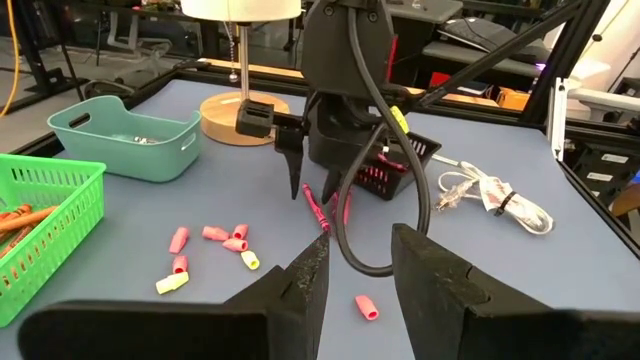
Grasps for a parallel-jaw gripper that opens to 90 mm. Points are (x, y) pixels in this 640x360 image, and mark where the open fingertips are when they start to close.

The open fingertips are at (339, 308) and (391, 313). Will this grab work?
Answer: Yes

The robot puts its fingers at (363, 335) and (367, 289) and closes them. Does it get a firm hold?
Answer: No

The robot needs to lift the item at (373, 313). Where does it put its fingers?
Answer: [[346, 311], [383, 305]]

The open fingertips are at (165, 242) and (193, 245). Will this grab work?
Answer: Yes

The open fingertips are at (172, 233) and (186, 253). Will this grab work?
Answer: No

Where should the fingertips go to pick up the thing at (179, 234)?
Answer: [[163, 241], [196, 245]]

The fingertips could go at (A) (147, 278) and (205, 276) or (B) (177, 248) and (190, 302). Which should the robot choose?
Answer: A

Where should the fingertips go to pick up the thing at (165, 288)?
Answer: [[152, 268], [201, 290]]

